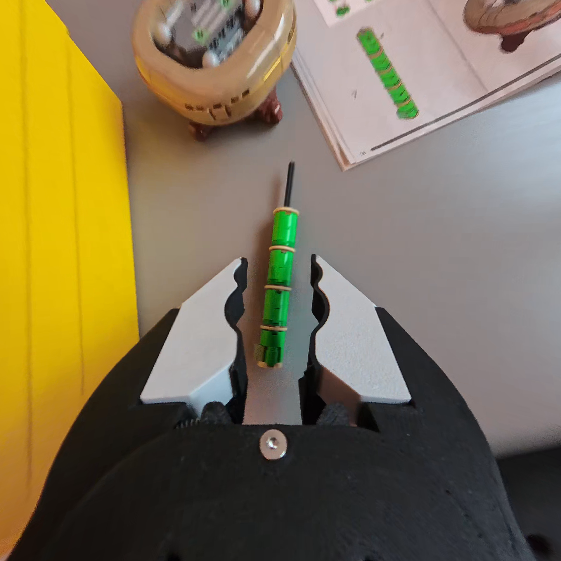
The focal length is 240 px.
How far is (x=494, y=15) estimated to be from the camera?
15.8cm

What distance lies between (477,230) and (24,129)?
0.851ft

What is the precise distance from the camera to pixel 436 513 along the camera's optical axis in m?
0.041

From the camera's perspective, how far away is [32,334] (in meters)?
0.105

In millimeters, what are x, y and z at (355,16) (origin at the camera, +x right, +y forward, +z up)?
(57, 180, 202)

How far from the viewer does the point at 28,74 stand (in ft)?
0.404

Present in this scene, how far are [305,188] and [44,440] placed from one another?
0.196 m

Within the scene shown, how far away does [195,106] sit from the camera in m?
0.141

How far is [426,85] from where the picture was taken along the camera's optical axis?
166 millimetres

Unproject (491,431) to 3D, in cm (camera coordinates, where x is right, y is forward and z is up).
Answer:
(12.3, 13.7, -8.8)

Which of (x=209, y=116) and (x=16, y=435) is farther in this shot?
(x=209, y=116)

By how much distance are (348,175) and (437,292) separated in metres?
0.100

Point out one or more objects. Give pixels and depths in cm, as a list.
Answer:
- yellow box (60, 212): 12.9 cm
- black axle (290, 182): 16.8 cm

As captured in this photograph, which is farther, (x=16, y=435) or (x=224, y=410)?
(x=16, y=435)

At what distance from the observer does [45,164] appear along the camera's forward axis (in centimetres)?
12.5

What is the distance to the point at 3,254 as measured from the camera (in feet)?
0.325

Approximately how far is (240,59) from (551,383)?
0.254 metres

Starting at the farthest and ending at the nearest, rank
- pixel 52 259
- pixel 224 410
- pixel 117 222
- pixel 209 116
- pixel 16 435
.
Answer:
pixel 117 222 > pixel 209 116 > pixel 52 259 > pixel 16 435 > pixel 224 410
